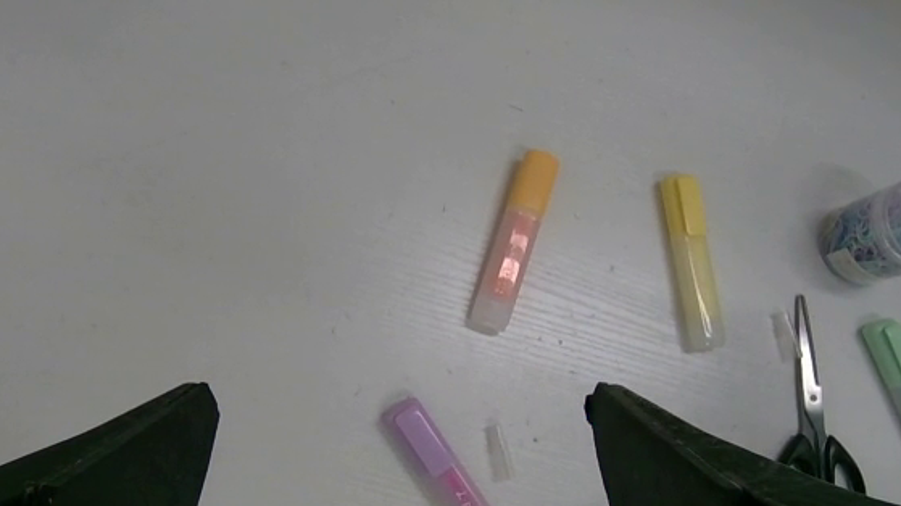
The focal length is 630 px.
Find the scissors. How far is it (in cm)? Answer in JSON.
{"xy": [811, 452], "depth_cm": 40.7}
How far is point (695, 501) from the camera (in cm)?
9.5
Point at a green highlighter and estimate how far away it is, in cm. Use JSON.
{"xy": [890, 344], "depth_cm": 42.1}
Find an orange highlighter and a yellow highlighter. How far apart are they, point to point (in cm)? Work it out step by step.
Orange highlighter: pixel (535, 178), depth ≈ 39.1 cm
Yellow highlighter: pixel (682, 194), depth ≈ 41.1 cm
Offset in the image plane ≈ 10.0 cm
Depth offset = 41.1 - 39.1 = 2.0 cm
Distance = sqrt(offset in the image plane^2 + depth offset^2) = sqrt(10.0^2 + 2.0^2) = 10.2 cm
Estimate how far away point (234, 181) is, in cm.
37.1
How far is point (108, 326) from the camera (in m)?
0.34
